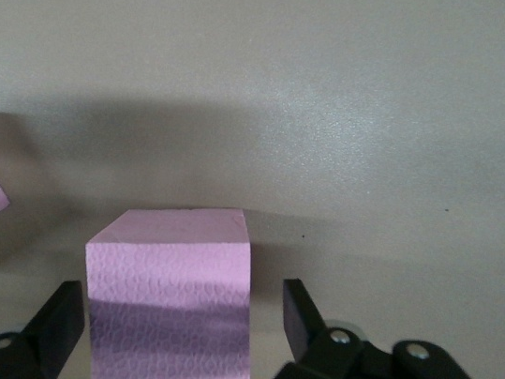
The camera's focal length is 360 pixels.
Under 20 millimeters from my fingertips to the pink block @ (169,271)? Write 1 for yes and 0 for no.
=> 0
